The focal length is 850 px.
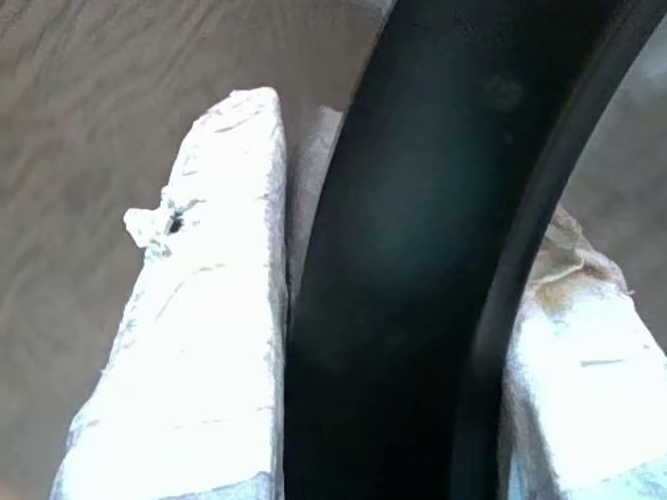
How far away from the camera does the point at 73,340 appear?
0.522 m

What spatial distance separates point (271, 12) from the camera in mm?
443

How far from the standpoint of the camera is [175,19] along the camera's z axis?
446mm

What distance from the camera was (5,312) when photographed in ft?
1.695

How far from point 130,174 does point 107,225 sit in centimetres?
3.6

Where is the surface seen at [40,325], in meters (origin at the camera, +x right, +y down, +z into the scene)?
(-0.181, 0.046, 0.519)

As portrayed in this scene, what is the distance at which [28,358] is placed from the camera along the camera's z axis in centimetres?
52.8

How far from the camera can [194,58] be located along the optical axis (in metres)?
0.454

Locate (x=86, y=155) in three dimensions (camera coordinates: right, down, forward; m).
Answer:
(-0.142, -0.054, 0.476)

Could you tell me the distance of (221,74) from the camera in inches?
17.99

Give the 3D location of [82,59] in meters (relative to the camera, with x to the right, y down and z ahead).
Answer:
(-0.139, -0.105, 0.455)

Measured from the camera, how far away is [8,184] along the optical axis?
484 mm

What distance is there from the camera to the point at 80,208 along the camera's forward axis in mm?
489
